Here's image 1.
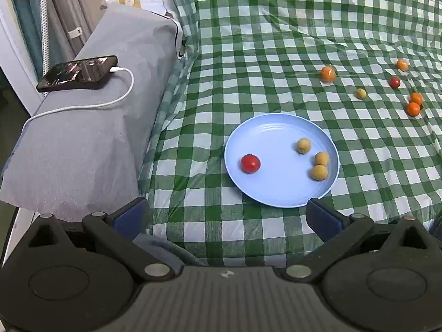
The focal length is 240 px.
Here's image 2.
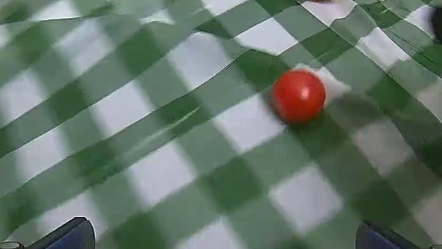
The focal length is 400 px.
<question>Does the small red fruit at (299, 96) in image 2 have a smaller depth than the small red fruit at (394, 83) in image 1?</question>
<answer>yes</answer>
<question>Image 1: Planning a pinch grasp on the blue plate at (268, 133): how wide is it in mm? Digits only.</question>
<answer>193</answer>
